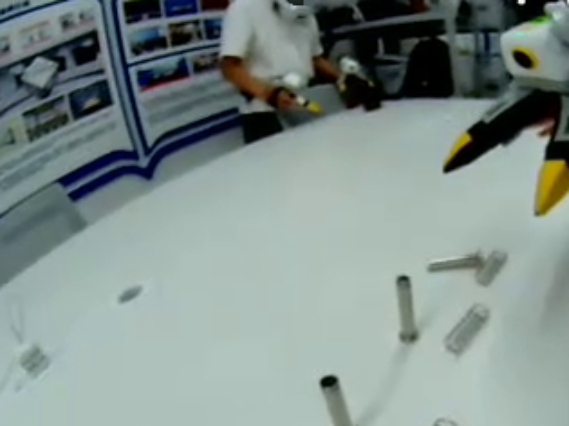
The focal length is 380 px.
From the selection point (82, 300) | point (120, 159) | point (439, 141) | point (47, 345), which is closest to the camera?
point (47, 345)

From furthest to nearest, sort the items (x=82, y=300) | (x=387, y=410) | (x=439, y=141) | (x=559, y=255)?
1. (x=439, y=141)
2. (x=82, y=300)
3. (x=559, y=255)
4. (x=387, y=410)

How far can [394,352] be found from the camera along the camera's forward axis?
0.918 feet

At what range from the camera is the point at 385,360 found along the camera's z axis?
0.901 feet

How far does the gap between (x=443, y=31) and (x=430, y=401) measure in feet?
8.485

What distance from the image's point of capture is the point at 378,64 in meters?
2.606

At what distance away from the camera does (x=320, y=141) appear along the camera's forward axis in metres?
1.131

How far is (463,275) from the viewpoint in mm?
351

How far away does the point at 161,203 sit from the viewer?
0.938 meters

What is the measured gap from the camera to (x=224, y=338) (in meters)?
0.358

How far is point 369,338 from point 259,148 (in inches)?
39.92

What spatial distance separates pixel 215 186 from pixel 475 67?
2.115m

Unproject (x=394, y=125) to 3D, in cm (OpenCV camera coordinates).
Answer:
(33.2, -28.4, 115.1)

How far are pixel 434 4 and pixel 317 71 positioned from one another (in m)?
0.915

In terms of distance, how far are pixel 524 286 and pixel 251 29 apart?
60.04 inches

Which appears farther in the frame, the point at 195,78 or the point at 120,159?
the point at 195,78

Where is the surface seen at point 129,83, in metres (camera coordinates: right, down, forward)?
(-0.966, -0.812, 2.124)

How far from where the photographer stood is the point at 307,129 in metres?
1.395

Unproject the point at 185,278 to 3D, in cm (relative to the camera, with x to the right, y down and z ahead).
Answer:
(-13.6, 8.3, 50.1)

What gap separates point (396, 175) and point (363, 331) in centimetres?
42.5

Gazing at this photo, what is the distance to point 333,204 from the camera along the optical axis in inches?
24.02

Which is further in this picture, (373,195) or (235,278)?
(373,195)

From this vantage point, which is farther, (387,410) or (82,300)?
(82,300)
